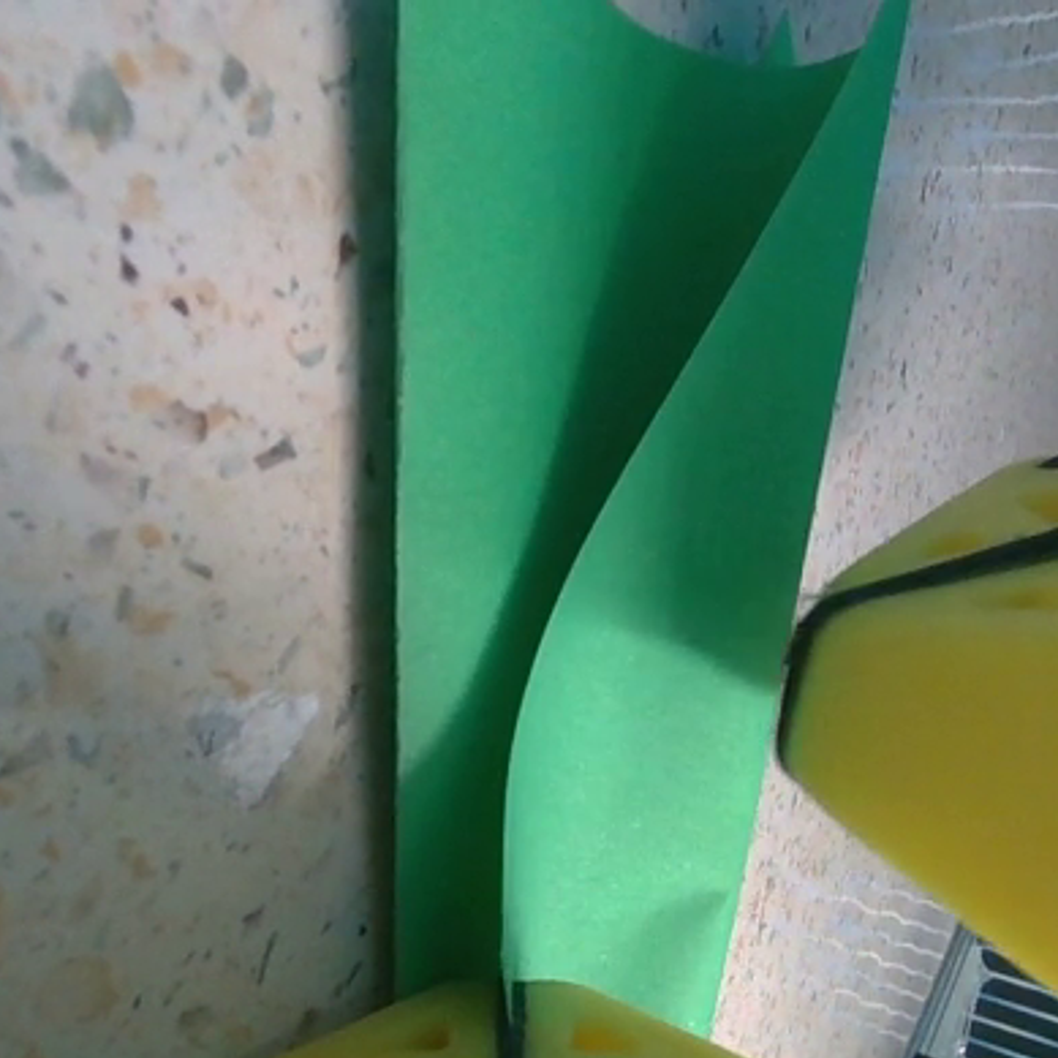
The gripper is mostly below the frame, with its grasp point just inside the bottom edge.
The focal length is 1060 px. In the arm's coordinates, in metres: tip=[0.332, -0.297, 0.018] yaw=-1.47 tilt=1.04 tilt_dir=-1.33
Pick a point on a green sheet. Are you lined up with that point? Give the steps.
Green sheet: pixel (635, 210)
Where the gripper would land if lowered straight down: (434, 1007)
Offset right in the image ≈ 0.023 m
Offset up in the image ≈ 0.068 m
Image right, in the arm's axes = (cos(yaw), sin(yaw)) = (cos(-1.47), sin(-1.47)) = (0.101, -0.995)
Image up, in the arm's axes = (-sin(yaw), cos(yaw)) = (0.995, 0.101)
Move = offset right × image right + offset up × image up = 0.023 × (0.101, -0.995) + 0.068 × (0.995, 0.101) = (0.070, -0.016) m
Target = tip + move = (0.332, -0.297) + (0.070, -0.016) = (0.402, -0.313) m
Distance to move = √(0.070² + (-0.016)²) = 0.072 m
Lined up (within 0.02 m)? 0.072 ≥ 0.02, so no
